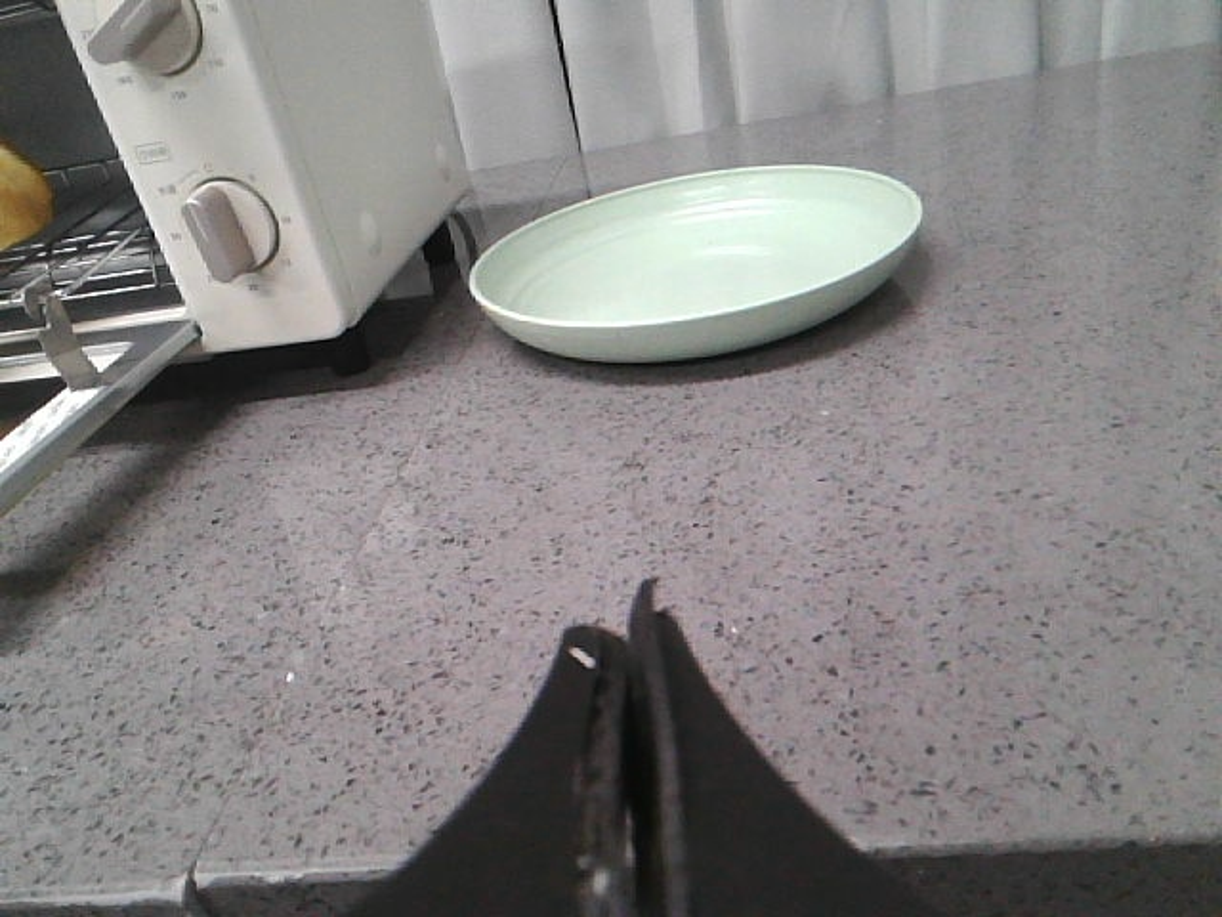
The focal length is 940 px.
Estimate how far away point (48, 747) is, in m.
0.239
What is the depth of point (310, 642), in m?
0.256
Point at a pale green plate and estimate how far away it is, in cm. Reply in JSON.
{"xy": [711, 262], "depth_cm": 45.1}
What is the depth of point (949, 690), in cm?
20.1
